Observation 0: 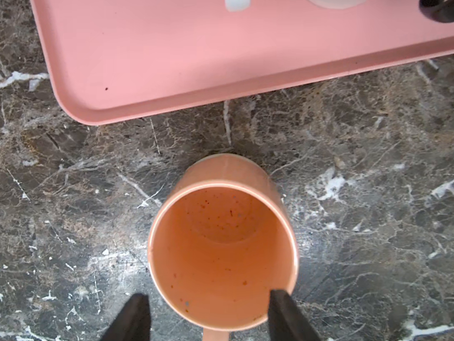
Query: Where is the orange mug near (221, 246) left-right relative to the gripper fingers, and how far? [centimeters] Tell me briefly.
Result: Around 1.3 centimetres to the right.
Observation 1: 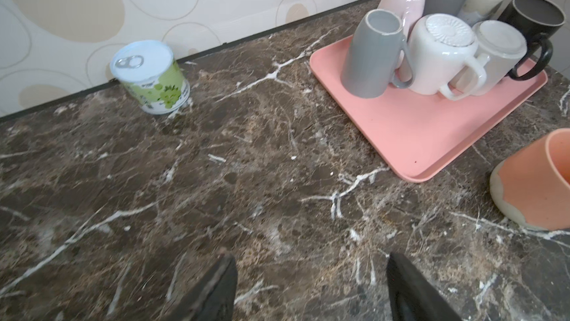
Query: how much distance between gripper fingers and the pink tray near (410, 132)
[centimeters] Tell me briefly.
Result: 29.6 centimetres from the fingertips.
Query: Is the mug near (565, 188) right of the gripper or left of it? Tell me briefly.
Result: Right, I think.
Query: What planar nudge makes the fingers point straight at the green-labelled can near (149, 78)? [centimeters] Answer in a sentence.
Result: Correction is 20.5 centimetres to the left and 2.5 centimetres up.
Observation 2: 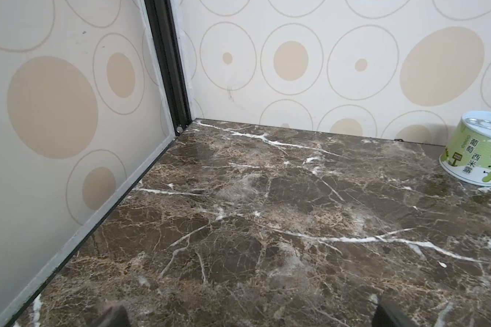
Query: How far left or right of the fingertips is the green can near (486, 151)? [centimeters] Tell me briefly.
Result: 28.5 centimetres to the right, more or less.
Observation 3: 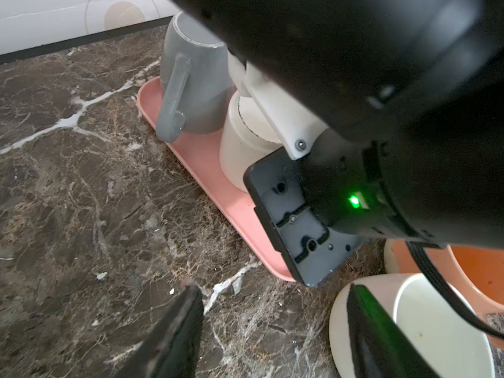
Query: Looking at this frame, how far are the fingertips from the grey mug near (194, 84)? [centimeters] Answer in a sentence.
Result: The gap is 19.9 centimetres.
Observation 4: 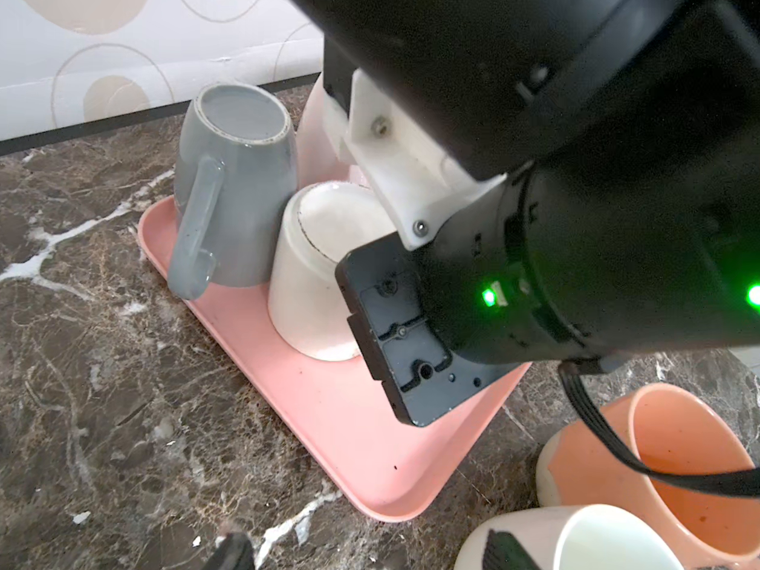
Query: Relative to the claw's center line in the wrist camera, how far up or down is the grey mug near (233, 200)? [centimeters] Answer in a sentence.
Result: It's 4.2 centimetres up.
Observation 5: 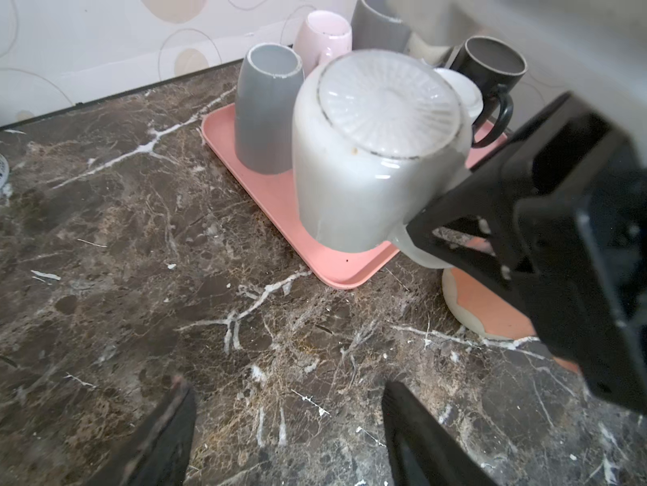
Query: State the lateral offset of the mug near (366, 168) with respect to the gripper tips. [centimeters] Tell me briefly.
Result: For the mug near (366, 168): 3.6 centimetres to the right.
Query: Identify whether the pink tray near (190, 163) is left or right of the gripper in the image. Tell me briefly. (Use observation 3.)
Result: Left, that's it.
